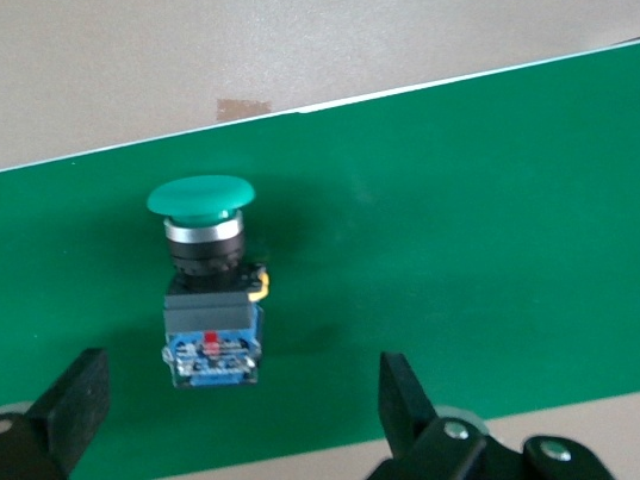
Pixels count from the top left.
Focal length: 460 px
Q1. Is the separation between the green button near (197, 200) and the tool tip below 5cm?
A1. nope

